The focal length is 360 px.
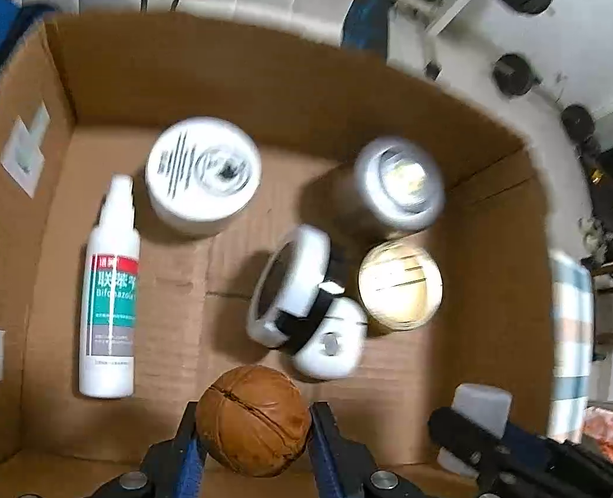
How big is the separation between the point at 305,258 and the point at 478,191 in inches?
7.25

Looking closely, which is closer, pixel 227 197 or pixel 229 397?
pixel 229 397

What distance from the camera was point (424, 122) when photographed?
0.773 ft

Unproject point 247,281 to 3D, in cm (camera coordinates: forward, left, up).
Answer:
(23.8, 3.9, -2.1)

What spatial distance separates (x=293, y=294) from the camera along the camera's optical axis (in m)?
0.181

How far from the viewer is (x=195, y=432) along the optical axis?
0.089 m

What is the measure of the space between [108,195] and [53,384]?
0.415ft

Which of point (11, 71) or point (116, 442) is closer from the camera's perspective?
point (11, 71)

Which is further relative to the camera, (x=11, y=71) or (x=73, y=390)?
(x=73, y=390)

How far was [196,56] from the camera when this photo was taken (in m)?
0.184

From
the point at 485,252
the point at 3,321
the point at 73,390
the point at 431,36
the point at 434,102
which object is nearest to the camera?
the point at 3,321

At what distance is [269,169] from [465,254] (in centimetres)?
17.4

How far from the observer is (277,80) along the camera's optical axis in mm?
206

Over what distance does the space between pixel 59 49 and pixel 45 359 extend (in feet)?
0.642

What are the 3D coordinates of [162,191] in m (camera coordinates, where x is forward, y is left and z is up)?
(0.193, 0.080, 0.035)

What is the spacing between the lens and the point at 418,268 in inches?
9.99

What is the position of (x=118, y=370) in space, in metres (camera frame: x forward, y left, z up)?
(0.169, 0.102, -0.064)

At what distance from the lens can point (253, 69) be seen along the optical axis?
0.648 ft

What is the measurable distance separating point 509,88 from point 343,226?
2076mm

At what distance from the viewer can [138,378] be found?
0.197m

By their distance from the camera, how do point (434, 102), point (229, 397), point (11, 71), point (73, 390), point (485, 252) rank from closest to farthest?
point (229, 397) → point (11, 71) → point (73, 390) → point (434, 102) → point (485, 252)

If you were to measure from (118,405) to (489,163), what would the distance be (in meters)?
0.327

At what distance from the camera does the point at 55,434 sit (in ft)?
0.544
